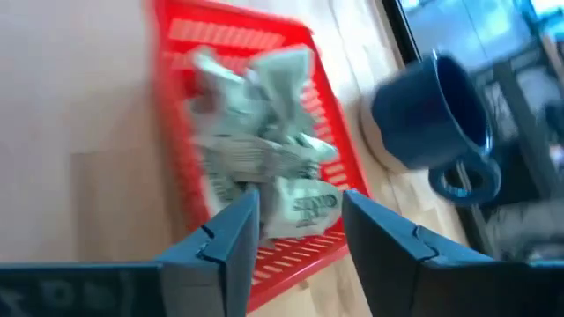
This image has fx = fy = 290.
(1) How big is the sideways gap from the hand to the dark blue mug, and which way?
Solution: Right by 116 mm.
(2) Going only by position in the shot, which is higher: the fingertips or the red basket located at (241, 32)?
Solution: The red basket located at (241, 32).
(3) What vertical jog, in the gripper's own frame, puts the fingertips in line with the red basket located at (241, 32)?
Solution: Up by 66 mm.
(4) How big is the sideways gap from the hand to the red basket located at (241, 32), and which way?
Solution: Left by 35 mm.
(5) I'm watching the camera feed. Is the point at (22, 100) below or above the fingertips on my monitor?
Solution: Above.
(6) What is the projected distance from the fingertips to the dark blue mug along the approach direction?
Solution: 145 mm.
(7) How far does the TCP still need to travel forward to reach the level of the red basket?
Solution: 99 mm.
